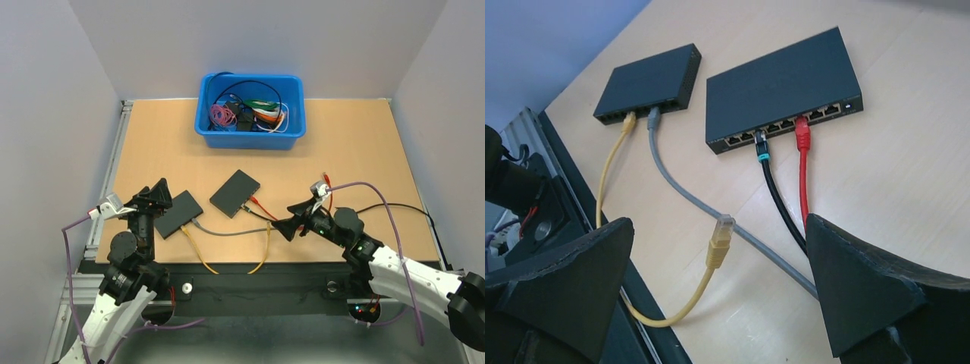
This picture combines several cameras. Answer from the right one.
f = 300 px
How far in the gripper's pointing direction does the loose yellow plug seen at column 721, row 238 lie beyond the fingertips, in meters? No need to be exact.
Approx. 0.02 m.
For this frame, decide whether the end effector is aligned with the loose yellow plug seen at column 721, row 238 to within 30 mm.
no
